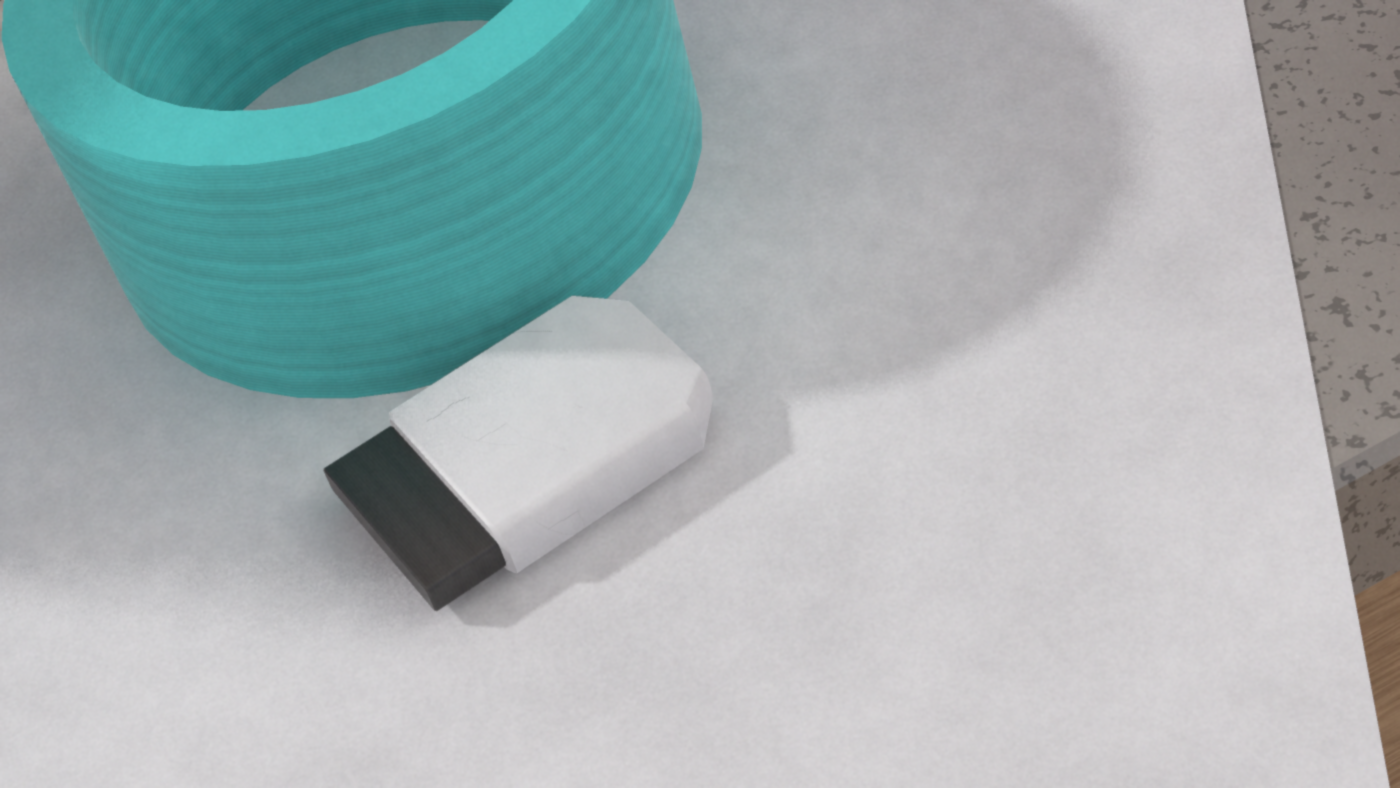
Guess how far the plug at (525, 445) is from the lens. I need it in cm.
That's 33.9 cm.
Tell me how far into the scene the spot at pixel (127, 231) sits, measured from the camera. I need it in cm.
35.5 cm, roughly.
Compute the depth of the spot at pixel (181, 319) in camera coordinates. I need it in cm.
The depth is 36.6 cm.
What's the camera's distance to the spot at pixel (18, 134) in cm?
The spot at pixel (18, 134) sits about 42.5 cm away.
Looking at this photo, is the spot at pixel (1347, 783) farther from the camera than the spot at pixel (648, 366)? Answer yes or no.
No.
Given 80 cm, is the spot at pixel (527, 270) nearer the camera than that? Answer yes or no.
Yes.
